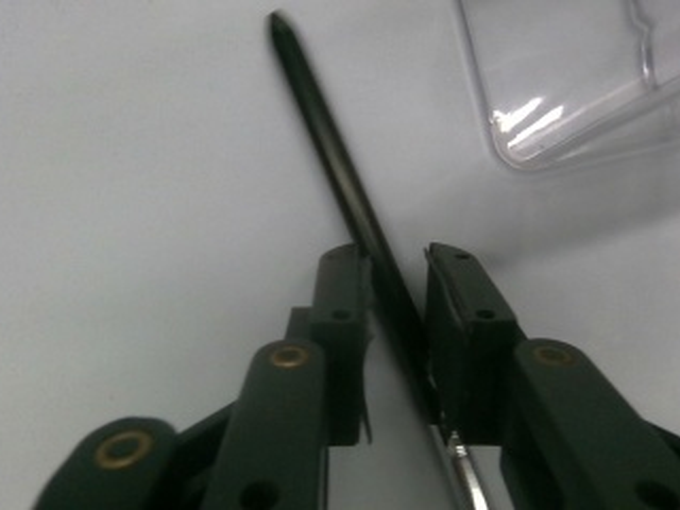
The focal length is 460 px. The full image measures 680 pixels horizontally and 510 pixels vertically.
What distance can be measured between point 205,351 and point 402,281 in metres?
0.050

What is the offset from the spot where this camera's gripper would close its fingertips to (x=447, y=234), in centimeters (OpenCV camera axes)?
(1.3, -1.2, -0.4)

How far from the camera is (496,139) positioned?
109 mm

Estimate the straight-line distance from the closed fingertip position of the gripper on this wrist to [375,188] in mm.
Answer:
24

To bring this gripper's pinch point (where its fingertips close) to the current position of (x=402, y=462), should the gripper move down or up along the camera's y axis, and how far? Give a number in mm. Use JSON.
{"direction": "down", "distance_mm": 41}

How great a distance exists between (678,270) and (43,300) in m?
0.152

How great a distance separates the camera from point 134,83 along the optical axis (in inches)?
4.36

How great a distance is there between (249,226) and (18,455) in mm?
77

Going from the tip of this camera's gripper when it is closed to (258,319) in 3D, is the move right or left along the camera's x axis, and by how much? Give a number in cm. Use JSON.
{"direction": "left", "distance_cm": 3.2}

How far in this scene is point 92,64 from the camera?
111mm

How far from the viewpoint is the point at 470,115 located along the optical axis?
0.109 m

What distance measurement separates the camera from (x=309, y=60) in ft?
0.362

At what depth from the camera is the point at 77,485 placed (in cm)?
4.9

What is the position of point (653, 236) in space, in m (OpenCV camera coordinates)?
(0.076, -0.004, 0.108)

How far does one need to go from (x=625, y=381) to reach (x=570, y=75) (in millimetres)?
75

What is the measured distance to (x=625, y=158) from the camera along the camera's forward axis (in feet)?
0.357

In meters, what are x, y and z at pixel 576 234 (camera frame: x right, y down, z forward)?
(0.057, -0.005, 0.109)

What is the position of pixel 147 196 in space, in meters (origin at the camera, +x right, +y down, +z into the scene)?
(-0.046, -0.014, 0.110)

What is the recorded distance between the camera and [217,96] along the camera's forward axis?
0.110 m

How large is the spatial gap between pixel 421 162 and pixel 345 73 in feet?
0.092

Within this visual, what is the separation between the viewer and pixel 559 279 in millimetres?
109
